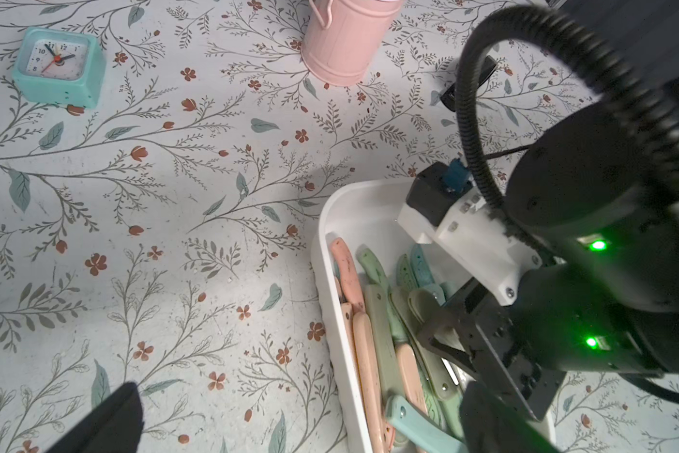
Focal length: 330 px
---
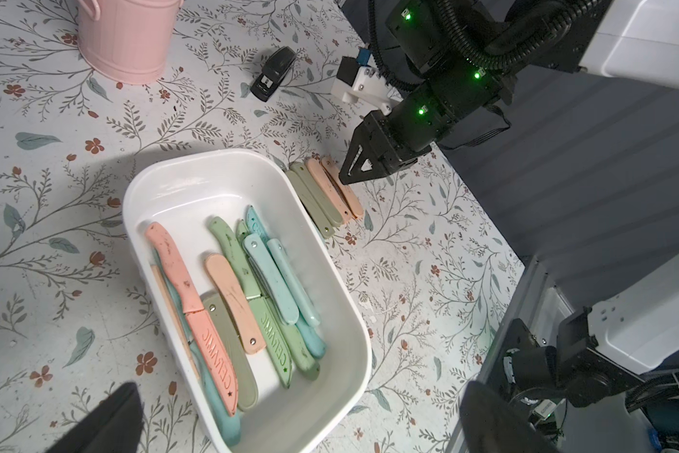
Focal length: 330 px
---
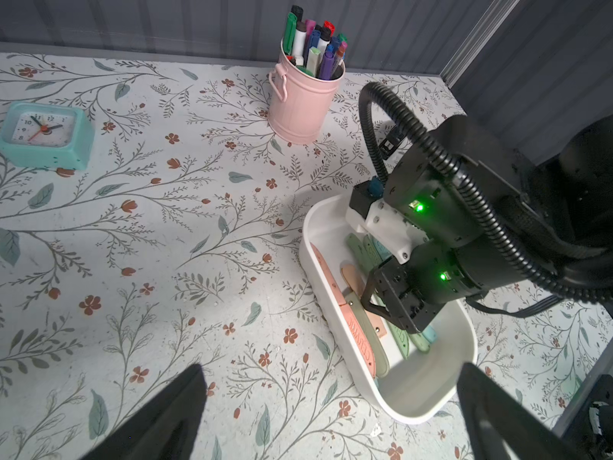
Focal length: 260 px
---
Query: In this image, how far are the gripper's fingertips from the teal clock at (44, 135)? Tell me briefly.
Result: Estimated at 37.8 cm.
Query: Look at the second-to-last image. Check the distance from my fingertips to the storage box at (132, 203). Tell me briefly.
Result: My estimate: 21.5 cm.
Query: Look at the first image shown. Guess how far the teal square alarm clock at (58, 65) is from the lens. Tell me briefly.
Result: The camera is 29.8 cm from the teal square alarm clock at (58, 65).
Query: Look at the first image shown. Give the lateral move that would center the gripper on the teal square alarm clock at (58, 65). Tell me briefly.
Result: About 22.2 cm left.
